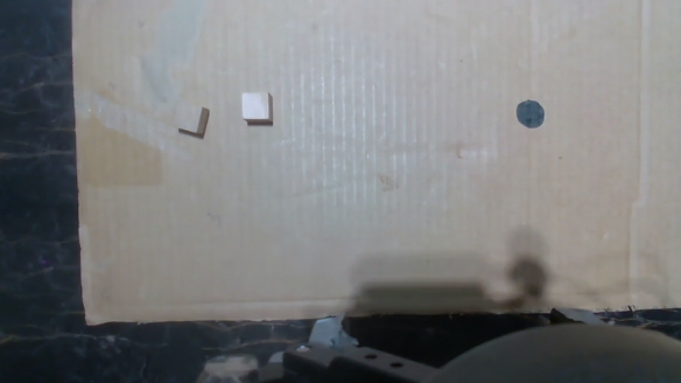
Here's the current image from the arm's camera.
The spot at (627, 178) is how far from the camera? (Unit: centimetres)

41.2 centimetres

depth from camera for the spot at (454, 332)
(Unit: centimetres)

41.9 centimetres

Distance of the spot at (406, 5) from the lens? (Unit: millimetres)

419 millimetres

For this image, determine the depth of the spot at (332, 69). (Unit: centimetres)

41.2 centimetres

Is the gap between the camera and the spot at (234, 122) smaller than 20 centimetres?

no

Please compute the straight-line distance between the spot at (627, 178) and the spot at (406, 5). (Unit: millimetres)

221 millimetres

